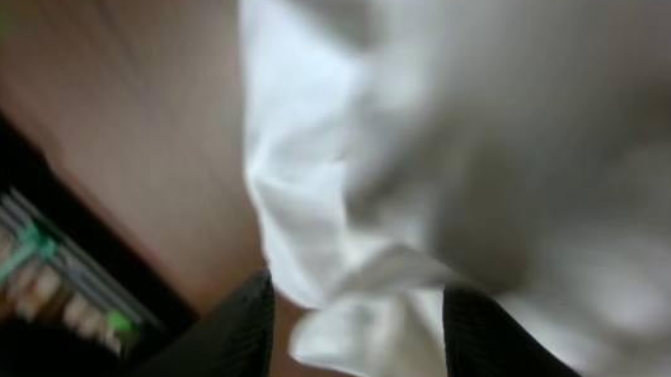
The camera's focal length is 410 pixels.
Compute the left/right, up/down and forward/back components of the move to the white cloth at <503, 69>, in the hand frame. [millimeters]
49 mm right, 38 mm up and 67 mm forward
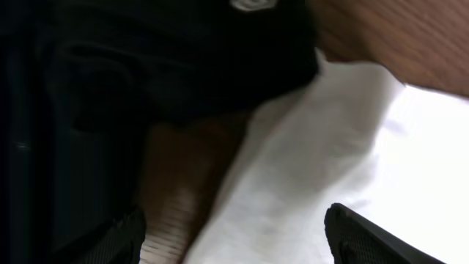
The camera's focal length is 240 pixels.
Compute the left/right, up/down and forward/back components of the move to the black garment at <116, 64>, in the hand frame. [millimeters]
42 mm left, 57 mm up and 16 mm forward
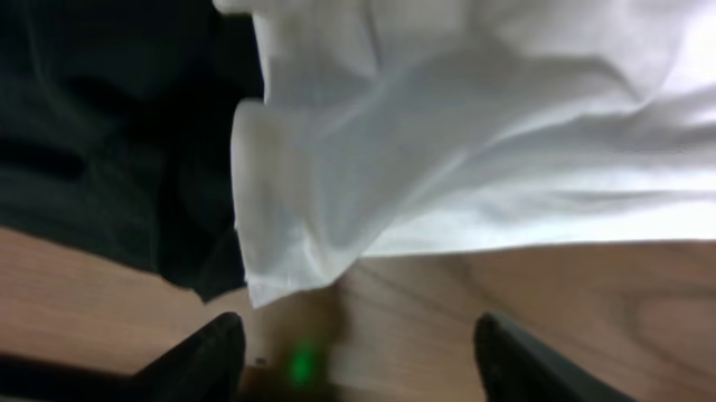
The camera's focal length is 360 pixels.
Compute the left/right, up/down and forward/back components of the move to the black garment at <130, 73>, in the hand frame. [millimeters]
73 mm left, 59 mm up and 51 mm forward
